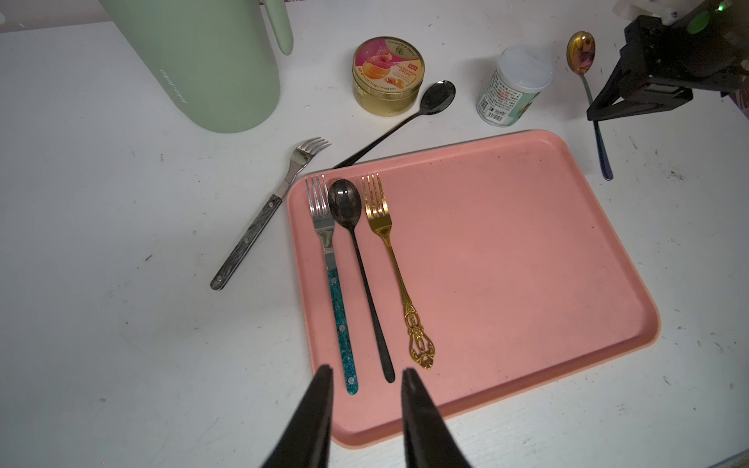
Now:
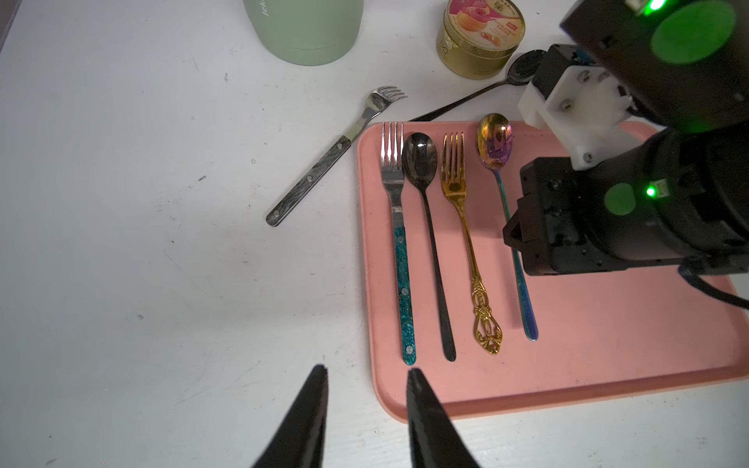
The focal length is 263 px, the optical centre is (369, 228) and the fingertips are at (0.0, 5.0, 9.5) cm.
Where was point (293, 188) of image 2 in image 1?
[232, 251]
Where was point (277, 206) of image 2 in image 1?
[219, 271]
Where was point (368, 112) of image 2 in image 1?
[294, 168]
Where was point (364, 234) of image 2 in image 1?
[301, 281]
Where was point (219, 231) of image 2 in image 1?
[169, 304]
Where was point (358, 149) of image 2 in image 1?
[288, 204]
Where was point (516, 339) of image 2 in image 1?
[447, 351]
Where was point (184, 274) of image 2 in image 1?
[140, 351]
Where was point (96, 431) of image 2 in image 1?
out of view
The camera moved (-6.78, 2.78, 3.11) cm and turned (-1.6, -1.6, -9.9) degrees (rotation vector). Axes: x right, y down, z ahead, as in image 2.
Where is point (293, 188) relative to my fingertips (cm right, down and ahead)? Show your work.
Match in image 1: (232, 251)
Lens distortion: small
Corrected for the turn = (232, 251) rotated by (1.6, 1.6, 9.9) degrees = (240, 220)
Parallax in x = 240 - 293 = -53 px
Pixels from centre = 240 - 369 = -129 px
Depth = (focal length * move right - pixels from centre * move ahead) / parallax = (263 * (-6.78) - (-129) * 3.11) / (-53) = (-1783.14 - (-401.19)) / (-53) = -1381.95 / (-53) = 26.1 cm
Right of the camera ~ -7.5 cm
Down from the camera ~ -3.7 cm
Offset = (right, down, depth) - fingertips = (-7.5, -3.7, 26.1) - (0.0, 5.0, 9.5) = (-7.5, -8.7, 16.6) cm
Would the fingertips close on that exact spot? no
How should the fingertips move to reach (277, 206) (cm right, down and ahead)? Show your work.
Match in image 1: (219, 271)
Lens distortion: small
Corrected for the turn = (219, 271) rotated by (1.6, 1.6, 9.9) degrees = (225, 238)
Parallax in x = 225 - 277 = -52 px
Pixels from centre = 225 - 369 = -144 px
Depth = (focal length * move right - pixels from centre * move ahead) / parallax = (263 * (-6.78) - (-144) * 3.11) / (-52) = (-1783.14 - (-447.84)) / (-52) = -1335.3 / (-52) = 25.7 cm
Right of the camera ~ -8.9 cm
Down from the camera ~ -2.0 cm
Offset = (right, down, depth) - fingertips = (-8.9, -2.0, 25.7) - (0.0, 5.0, 9.5) = (-8.9, -7.0, 16.2) cm
Would the fingertips close on that exact spot? no
